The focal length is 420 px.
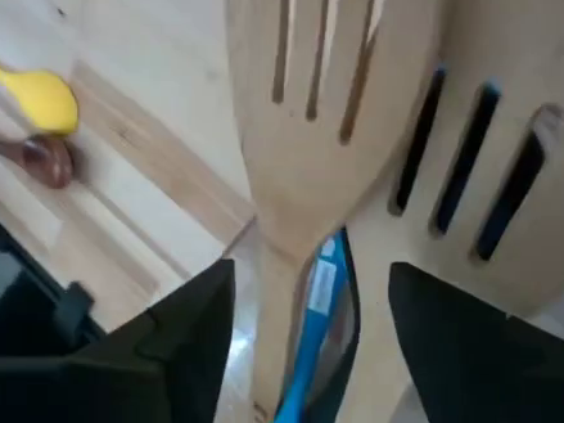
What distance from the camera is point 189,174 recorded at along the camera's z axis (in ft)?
0.874

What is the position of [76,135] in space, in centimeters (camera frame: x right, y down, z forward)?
(-15.1, -5.6, 30.2)

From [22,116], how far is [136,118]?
118 millimetres

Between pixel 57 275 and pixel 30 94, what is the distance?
148 mm

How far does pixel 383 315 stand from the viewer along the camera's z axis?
0.434ft

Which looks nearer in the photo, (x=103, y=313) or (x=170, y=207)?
(x=170, y=207)

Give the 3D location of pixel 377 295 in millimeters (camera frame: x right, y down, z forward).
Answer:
(29, 25, 129)

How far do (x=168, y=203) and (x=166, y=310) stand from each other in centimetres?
21.2

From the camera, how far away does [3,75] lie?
317mm

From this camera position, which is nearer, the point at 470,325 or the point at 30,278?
the point at 470,325

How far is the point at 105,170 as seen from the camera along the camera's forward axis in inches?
11.69

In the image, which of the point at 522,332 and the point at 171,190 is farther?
the point at 171,190

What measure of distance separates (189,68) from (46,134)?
0.137 metres

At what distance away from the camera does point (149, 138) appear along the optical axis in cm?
27.4

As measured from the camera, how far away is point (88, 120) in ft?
0.962

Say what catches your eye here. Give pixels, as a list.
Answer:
- wooden slotted turner [531, 140]
- wooden fork-like spatula [305, 115]

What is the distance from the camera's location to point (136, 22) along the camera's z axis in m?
0.257

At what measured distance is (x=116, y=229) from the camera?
30.6 cm
